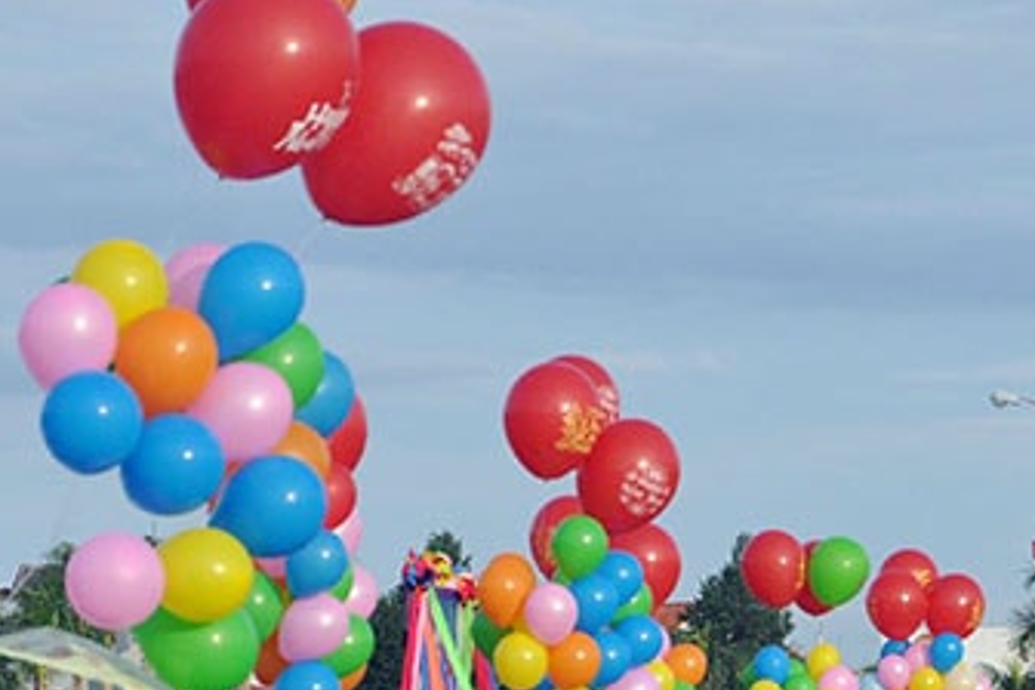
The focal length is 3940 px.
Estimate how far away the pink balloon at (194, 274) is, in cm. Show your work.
Edge pixels: (208, 242), (176, 307)
Physical size ≈ 34.9 cm
Size in pixels = √((208 − 176)² + (307 − 242)²) = 72 px
Distance = focal length × physical size ÷ size in pixels = 3940 × 34.9 ÷ 72 = 1909.8 cm
